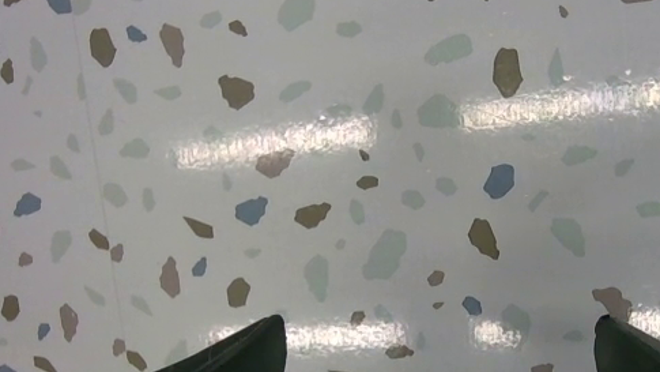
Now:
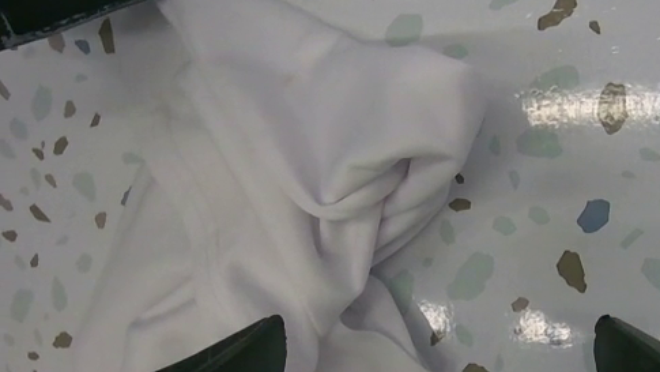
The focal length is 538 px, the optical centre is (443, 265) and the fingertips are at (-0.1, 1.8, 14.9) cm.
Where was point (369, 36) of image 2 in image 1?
[261, 19]
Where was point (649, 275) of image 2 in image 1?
[559, 236]
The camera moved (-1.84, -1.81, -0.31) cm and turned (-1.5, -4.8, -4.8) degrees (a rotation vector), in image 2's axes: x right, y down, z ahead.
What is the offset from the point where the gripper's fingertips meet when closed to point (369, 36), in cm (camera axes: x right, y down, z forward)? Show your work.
Same point in image 1: (261, 19)
Lens distortion: small
Corrected for the turn = (261, 19) rotated by (1.5, 4.8, 4.8) degrees = (329, -5)
Parallax in y = -5 − 36 = -41 px
Pixels from centre = -5 − 265 = -270 px
Depth = (focal length × move down − pixels from centre × move ahead) / parallax = (538 × (-1.81) − (-270) × (-0.31)) / (-41) = (-973.78 − 83.7) / (-41) = -1057.48 / (-41) = 25.8 cm
Right of the camera ≈ -3.6 cm
Down from the camera ≈ -11.2 cm
From the fingertips = (right, down, depth) − fingertips = (-3.6, -11.2, 25.8) − (-0.1, 1.8, 14.9) = (-3.5, -13.0, 10.9) cm
Between the fingers? no
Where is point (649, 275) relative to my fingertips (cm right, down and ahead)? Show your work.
Same point in image 1: (559, 236)
Lens distortion: small
Corrected for the turn = (559, 236) rotated by (1.5, 4.8, 4.8) degrees = (610, 233)
Parallax in y = 233 − 275 = -42 px
Pixels from centre = 233 − 265 = -32 px
Depth = (focal length × move down − pixels from centre × move ahead) / parallax = (538 × (-1.81) − (-32) × (-0.31)) / (-42) = (-973.78 − 9.92) / (-42) = -983.7 / (-42) = 23.4 cm
Right of the camera = (x − centre x) × depth / focal length = (649 − 443) × 23.4 / 538 = 9.0 cm
Down from the camera = (y − centre y) × depth / focal length = (275 − 265) × 23.4 / 538 = 0.4 cm
From the fingertips = (right, down, depth) − fingertips = (9.0, 0.4, 23.4) − (-0.1, 1.8, 14.9) = (9.1, -1.4, 8.5) cm
Between the fingers? no
